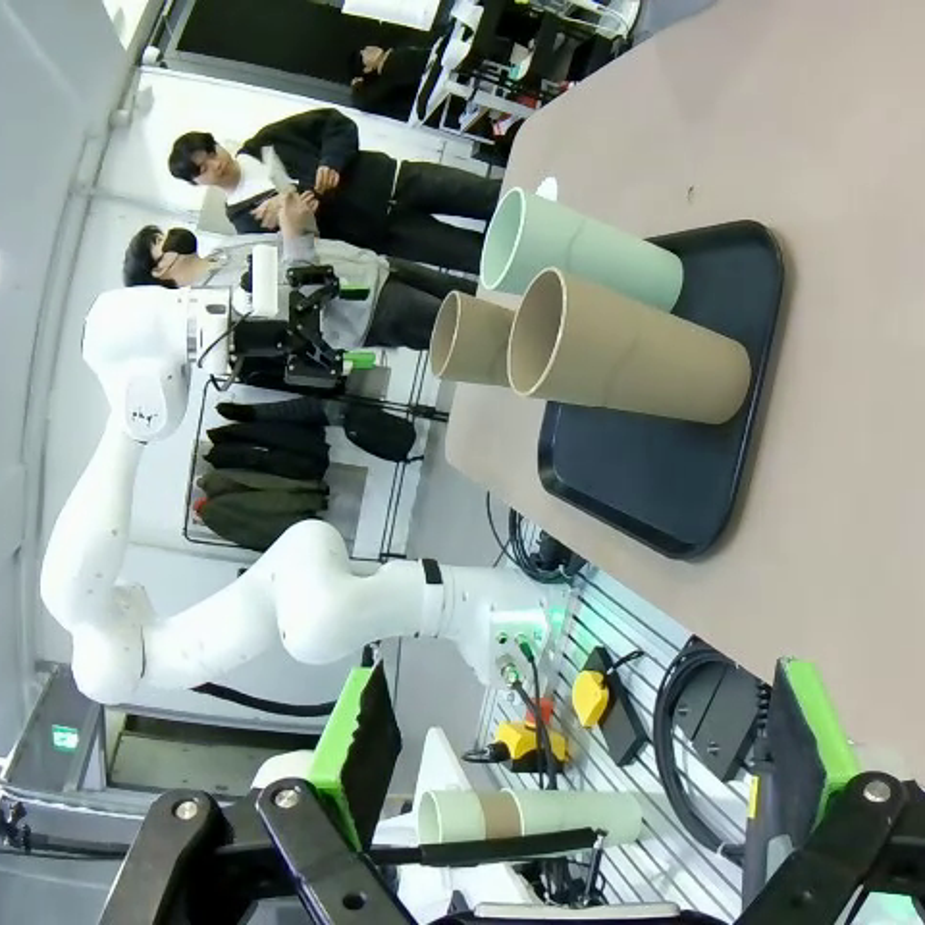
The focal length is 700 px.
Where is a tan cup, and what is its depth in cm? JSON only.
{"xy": [592, 347], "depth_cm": 42.2}
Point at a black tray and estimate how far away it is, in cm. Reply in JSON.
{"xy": [652, 476], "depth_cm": 58.9}
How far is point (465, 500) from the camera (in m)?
3.64
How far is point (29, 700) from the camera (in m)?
3.54
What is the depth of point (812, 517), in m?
0.42
